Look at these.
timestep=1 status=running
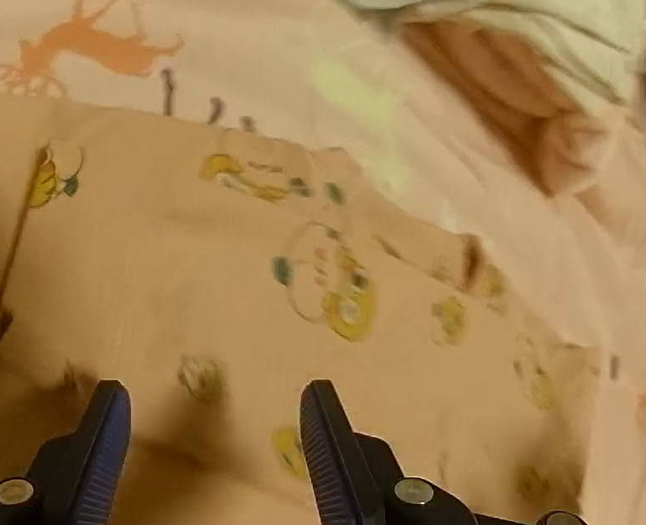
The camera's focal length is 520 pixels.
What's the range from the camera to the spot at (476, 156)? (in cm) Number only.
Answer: 35
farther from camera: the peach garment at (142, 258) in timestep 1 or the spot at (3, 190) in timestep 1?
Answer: peach garment at (142, 258) in timestep 1
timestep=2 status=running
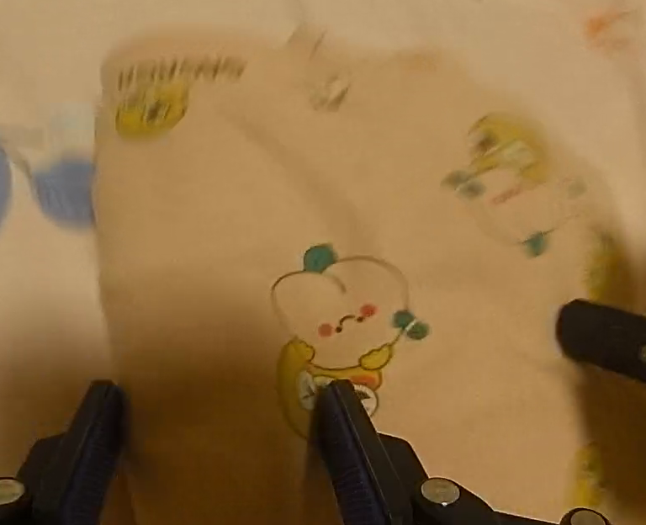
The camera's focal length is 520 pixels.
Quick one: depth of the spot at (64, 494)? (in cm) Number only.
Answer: 7
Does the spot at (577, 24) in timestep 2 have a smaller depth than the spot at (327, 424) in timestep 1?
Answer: No.
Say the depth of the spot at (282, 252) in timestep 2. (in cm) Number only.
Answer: 13
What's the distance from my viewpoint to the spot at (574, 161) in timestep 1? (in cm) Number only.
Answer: 37
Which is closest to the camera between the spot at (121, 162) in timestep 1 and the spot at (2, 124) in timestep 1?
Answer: spot at (2, 124) in timestep 1
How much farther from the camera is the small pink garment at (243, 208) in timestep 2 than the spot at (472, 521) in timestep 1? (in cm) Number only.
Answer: 6
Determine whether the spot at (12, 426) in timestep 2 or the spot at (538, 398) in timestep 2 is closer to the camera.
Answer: spot at (12, 426) in timestep 2
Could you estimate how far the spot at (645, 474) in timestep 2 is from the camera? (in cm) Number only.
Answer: 14
